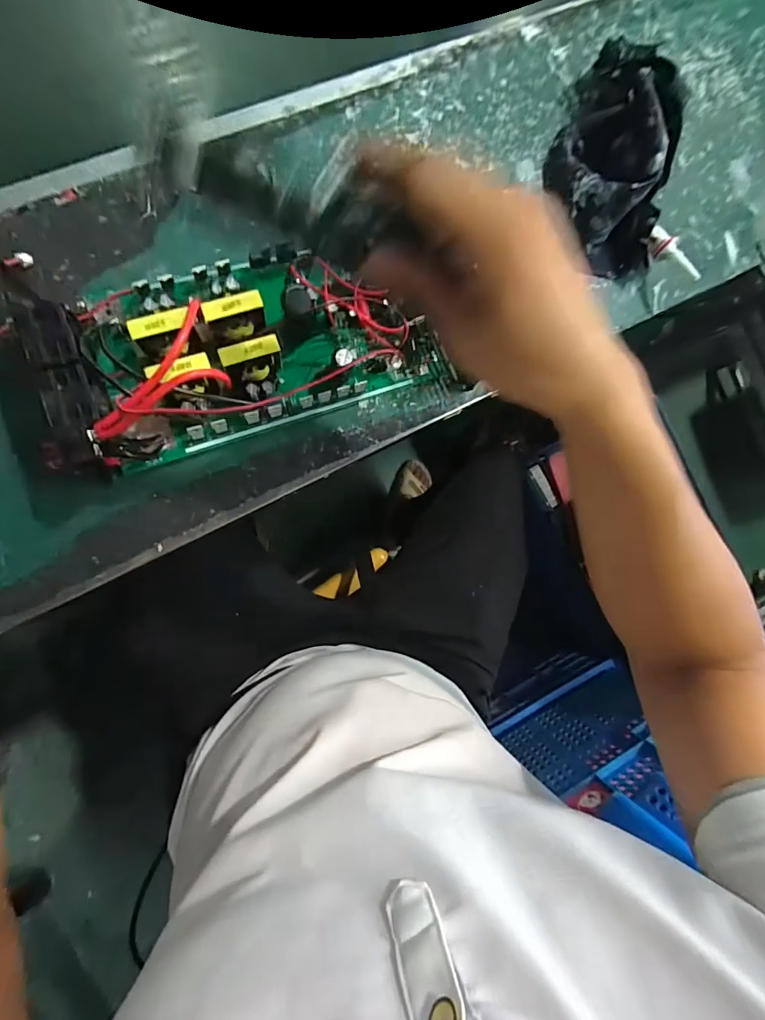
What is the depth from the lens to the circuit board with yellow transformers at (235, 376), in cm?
30.8
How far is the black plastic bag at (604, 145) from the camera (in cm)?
35.8
